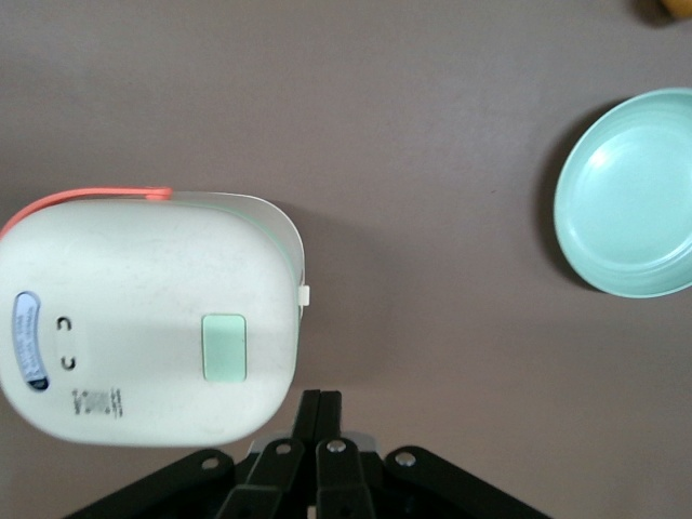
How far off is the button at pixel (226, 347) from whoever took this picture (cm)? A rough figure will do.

around 24 cm

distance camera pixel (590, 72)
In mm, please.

around 388 mm

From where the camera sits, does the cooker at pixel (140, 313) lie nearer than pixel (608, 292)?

yep

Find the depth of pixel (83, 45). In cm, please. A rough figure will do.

around 37 cm

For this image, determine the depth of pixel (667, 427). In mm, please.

around 479 mm

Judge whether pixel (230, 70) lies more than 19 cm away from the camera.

yep

